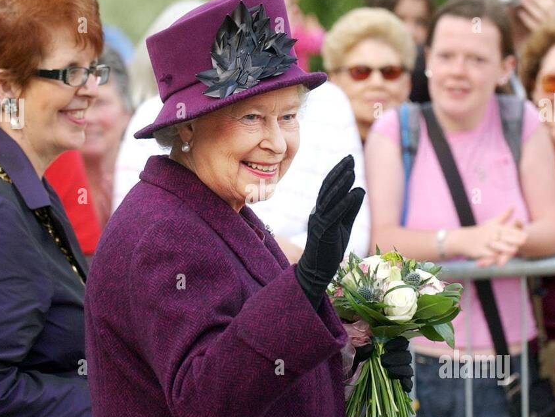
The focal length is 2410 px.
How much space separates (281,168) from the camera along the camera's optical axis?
5.54 meters

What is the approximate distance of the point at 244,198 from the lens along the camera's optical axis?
18.1ft

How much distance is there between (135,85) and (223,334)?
6.28 meters

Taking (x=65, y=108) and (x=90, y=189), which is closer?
(x=65, y=108)

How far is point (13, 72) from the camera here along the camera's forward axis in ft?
22.5

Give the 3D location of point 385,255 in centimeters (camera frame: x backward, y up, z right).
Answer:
(-633, -12, 28)

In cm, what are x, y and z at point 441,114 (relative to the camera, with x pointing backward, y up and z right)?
(-981, 38, 67)

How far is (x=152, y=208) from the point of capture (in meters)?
5.26

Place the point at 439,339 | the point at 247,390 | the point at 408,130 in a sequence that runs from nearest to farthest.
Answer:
the point at 247,390, the point at 439,339, the point at 408,130

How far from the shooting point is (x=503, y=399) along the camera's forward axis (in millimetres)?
9243

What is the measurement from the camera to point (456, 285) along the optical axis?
21.1 ft

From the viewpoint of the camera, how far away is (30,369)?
6.52 metres

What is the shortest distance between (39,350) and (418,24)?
726 cm

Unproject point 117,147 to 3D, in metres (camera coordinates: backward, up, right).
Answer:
(-10.69, 0.27, -0.71)

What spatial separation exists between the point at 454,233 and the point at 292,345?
14.3 feet

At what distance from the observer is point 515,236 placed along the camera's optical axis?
29.7ft

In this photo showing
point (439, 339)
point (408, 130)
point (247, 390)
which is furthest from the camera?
point (408, 130)

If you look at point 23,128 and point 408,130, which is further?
point 408,130

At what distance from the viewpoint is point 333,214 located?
485 cm

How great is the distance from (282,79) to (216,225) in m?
0.36

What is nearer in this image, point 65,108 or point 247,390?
point 247,390

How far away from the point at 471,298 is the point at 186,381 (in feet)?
14.8

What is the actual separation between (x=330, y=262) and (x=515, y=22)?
770 centimetres
